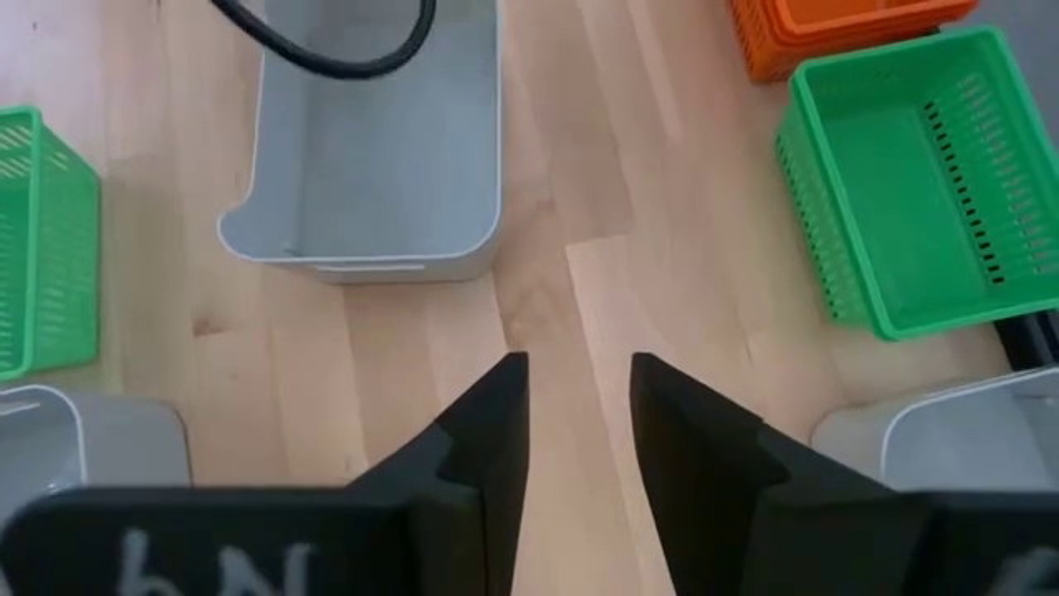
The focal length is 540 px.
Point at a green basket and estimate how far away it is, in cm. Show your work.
Pixel: (50, 182)
Endpoints: (49, 131), (49, 366)
Apparent size = 366 - 131 = 235 px
True size ≈ 13.4 cm
Depth = focal length · true size / apparent size = 540 · 13.4 / 235 = 30.8 cm
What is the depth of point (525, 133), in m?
0.348
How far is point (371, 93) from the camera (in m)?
0.355
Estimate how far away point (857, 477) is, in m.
0.062
